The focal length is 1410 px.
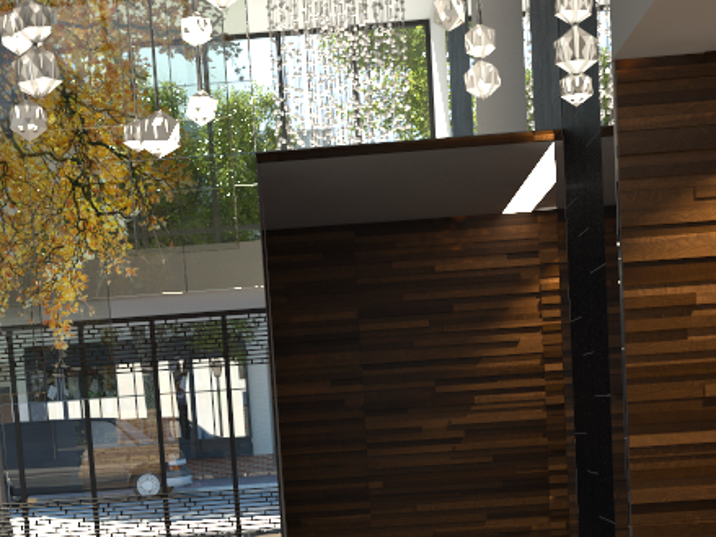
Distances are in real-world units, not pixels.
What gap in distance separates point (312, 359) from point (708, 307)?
4649 millimetres

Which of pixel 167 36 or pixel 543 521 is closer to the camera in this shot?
pixel 167 36

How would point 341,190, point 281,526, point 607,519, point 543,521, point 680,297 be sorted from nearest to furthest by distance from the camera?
1. point 680,297
2. point 607,519
3. point 281,526
4. point 341,190
5. point 543,521

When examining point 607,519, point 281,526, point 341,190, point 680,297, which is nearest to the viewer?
point 680,297

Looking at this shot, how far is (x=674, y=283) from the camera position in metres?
5.92

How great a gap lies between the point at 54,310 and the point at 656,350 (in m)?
3.11

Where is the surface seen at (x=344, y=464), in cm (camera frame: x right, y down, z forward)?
(-9, 139, 1012)

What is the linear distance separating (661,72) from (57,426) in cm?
339

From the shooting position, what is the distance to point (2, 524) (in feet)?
23.6

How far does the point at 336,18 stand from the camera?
7432 millimetres

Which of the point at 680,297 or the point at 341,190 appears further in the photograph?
the point at 341,190

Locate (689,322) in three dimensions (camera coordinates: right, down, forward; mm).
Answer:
(1345, 228, 5887)

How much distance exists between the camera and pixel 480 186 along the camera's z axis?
9.04 meters

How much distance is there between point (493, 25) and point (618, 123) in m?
1.61

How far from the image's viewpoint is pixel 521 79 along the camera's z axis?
740 centimetres

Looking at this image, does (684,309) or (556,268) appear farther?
(556,268)

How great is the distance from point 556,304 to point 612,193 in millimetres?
4224

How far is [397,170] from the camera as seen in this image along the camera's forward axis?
8.22 meters

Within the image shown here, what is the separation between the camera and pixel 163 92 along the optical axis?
6.46m

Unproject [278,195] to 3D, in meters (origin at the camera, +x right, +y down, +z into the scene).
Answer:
(-0.48, -0.42, 8.76)

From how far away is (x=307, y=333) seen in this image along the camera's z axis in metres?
10.2

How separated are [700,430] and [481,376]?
4.35 metres

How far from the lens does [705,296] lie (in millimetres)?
5907
